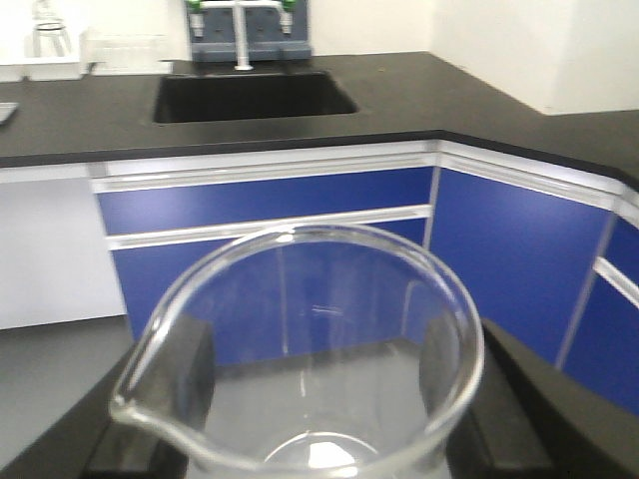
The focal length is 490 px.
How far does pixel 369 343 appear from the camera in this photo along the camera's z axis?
0.129m

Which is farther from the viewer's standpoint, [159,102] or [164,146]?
[159,102]

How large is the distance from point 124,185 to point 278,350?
101.9cm

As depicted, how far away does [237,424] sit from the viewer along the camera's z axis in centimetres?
11.4

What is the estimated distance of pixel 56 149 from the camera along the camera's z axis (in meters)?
0.998

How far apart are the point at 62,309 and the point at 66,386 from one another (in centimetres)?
27.7

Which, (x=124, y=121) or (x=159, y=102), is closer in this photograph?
(x=124, y=121)

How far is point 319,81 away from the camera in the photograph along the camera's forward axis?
154.2 cm

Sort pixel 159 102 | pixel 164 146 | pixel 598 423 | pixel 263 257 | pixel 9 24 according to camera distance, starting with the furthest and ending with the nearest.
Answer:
pixel 9 24 > pixel 159 102 > pixel 164 146 > pixel 263 257 > pixel 598 423

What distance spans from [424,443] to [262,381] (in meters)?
0.065

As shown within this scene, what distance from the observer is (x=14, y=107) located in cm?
118.9

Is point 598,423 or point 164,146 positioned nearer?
point 598,423

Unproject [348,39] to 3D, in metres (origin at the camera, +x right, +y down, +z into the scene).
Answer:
(0.104, -0.640, 1.717)

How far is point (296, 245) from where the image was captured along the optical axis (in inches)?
4.89

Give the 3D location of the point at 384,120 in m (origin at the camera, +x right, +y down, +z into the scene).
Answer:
(0.156, -0.245, 1.170)

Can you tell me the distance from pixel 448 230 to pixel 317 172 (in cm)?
36.8

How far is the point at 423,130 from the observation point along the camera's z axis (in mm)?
1117

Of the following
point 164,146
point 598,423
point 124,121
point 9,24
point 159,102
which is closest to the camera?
point 598,423

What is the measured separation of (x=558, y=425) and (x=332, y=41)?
5.785 feet

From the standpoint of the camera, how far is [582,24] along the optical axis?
43.27 inches

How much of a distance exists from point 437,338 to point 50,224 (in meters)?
1.544

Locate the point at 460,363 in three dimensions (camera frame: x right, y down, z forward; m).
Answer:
(0.028, 0.028, 0.097)

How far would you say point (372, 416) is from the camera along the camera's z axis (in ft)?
0.401
